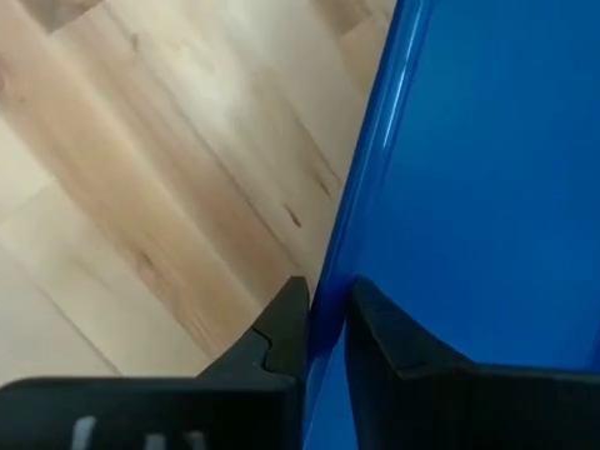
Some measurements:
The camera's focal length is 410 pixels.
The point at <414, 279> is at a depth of 15 cm.
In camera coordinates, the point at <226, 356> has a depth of 6 cm.
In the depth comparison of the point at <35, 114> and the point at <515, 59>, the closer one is the point at <515, 59>.
